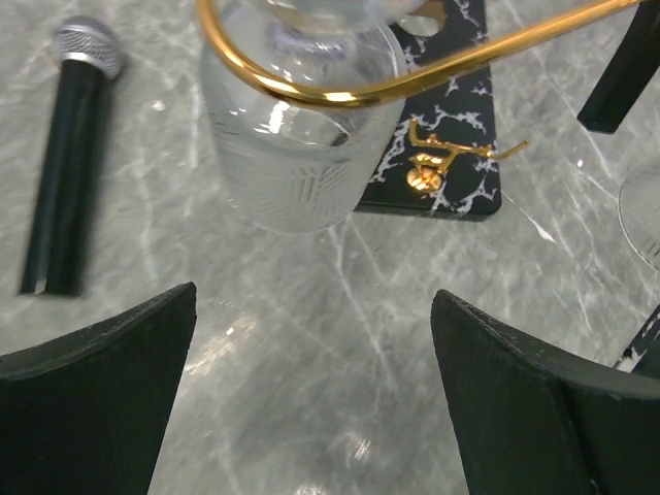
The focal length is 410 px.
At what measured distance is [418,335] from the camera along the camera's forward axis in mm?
325

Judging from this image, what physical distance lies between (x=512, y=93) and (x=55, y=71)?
42.9 centimetres

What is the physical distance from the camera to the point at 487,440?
0.317ft

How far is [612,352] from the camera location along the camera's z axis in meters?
0.338

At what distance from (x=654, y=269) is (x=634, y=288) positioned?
0.097 feet

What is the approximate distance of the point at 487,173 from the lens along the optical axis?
351 mm

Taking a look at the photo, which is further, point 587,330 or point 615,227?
point 615,227

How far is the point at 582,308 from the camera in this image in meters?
0.346

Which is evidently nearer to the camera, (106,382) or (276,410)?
(106,382)

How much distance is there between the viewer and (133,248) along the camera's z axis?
31.9 centimetres

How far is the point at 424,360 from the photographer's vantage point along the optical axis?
32.0 centimetres

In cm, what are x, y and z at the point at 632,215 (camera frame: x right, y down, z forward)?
(28.8, -3.3, 37.8)

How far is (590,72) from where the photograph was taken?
42.0 cm

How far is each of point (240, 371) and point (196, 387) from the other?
3.4cm

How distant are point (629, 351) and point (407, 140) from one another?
260 millimetres

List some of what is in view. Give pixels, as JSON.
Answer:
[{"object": "wine glass rack", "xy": [340, 100]}]

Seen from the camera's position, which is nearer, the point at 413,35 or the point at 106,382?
the point at 106,382

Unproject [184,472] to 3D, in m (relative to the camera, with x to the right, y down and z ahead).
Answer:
(-0.101, 0.156, 0.280)
